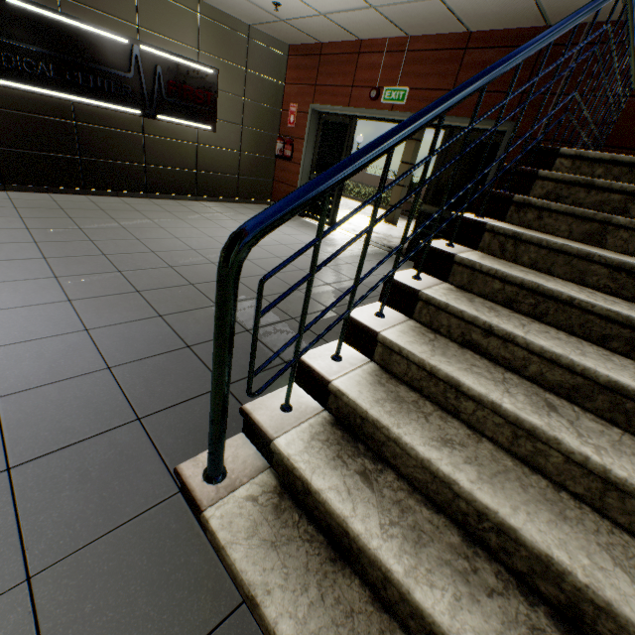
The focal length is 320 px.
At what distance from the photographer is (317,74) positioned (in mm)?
6410

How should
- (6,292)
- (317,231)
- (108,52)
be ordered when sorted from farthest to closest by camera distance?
(108,52) → (6,292) → (317,231)

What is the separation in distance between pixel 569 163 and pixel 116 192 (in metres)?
6.60

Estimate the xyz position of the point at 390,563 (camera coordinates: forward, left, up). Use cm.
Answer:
(96, -22, -74)

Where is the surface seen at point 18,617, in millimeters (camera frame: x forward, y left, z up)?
(958, 902, -905)

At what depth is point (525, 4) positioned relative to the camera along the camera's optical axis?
3555 millimetres

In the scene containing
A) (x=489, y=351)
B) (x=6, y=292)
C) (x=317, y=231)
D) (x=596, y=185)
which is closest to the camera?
(x=317, y=231)

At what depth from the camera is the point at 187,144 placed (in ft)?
20.5

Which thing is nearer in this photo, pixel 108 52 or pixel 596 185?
pixel 596 185

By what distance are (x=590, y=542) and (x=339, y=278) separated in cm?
352

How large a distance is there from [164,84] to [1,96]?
7.48 feet

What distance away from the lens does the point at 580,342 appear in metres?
1.42

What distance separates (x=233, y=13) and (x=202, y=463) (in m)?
7.49

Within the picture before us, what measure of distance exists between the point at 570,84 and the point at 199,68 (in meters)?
5.82

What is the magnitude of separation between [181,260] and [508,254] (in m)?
3.30

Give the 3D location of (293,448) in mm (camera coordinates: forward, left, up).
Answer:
(1259, 96, -521)

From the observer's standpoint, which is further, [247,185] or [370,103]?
[247,185]

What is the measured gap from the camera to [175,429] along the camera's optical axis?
1653 mm

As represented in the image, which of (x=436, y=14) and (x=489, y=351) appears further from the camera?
(x=436, y=14)

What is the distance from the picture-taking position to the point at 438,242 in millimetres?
1966

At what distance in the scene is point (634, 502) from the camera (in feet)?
3.24

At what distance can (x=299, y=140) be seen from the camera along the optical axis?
711cm

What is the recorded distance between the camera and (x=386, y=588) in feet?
3.30
